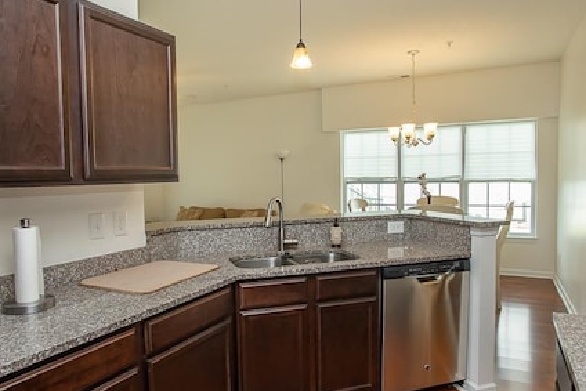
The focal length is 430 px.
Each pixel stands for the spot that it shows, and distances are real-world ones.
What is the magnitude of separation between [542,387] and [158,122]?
111 inches

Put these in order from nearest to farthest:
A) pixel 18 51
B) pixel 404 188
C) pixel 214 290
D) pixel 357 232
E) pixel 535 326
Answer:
pixel 18 51
pixel 214 290
pixel 357 232
pixel 535 326
pixel 404 188

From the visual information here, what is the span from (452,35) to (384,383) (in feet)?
10.9

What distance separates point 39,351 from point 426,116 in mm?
5764

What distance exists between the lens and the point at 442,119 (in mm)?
5991

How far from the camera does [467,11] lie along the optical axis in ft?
11.9

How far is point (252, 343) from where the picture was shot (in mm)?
2266

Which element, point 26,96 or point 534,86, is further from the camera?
point 534,86

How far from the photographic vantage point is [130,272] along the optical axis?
85.8 inches

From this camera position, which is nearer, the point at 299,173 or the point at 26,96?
the point at 26,96

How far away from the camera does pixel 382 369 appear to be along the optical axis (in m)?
2.56

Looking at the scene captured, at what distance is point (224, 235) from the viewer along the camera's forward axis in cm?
283

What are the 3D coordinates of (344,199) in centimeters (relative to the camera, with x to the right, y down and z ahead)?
(82, 7, 687)

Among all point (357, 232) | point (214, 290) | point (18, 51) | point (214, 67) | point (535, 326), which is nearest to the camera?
point (18, 51)

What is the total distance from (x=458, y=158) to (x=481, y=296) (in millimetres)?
3850

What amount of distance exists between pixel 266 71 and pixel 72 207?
13.1ft

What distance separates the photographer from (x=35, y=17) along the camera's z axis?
61.0 inches

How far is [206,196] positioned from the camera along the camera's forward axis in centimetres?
794

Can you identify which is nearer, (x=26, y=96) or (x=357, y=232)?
(x=26, y=96)

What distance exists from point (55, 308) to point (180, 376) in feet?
1.92

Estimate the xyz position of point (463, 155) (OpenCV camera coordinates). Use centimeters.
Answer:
(239, -56, 610)

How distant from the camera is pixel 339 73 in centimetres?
582

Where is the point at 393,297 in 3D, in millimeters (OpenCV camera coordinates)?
(585, 600, 2528)
